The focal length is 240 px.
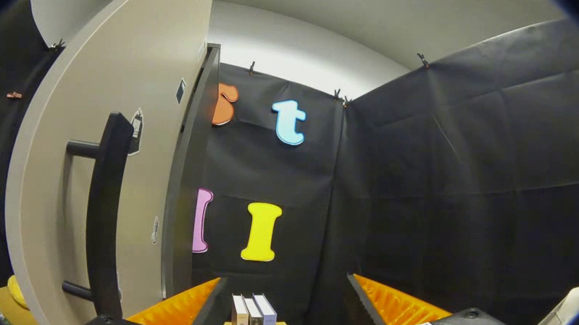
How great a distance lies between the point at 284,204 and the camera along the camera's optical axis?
3.531 feet

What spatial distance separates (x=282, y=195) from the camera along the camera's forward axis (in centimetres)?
108.5

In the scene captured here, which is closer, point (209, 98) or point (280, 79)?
point (209, 98)

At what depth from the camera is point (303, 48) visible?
140.4cm

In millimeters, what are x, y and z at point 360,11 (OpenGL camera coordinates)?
(518, 1267, -1322)

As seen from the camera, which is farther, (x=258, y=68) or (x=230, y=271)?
(x=258, y=68)

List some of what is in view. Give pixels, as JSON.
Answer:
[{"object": "open door", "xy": [111, 126]}]

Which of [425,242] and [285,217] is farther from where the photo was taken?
[285,217]

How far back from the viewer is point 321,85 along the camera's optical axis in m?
1.365

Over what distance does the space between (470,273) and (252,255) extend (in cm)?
86.8

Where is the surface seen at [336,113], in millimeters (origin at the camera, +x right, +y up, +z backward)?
(272, 325, -1323)

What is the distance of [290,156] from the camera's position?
44.94 inches

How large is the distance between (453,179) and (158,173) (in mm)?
776

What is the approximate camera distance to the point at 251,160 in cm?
106.0

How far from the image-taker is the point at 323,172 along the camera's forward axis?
1195 millimetres

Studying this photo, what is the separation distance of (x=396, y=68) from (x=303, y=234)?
5.811 feet

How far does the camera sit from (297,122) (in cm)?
120.3

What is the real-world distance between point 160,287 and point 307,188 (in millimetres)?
890
